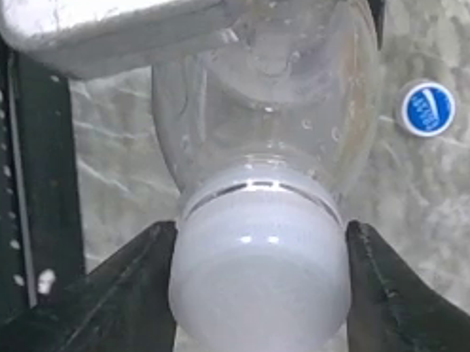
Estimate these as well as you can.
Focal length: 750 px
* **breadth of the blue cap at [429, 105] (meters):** 0.030
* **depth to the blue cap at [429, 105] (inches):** 15.8
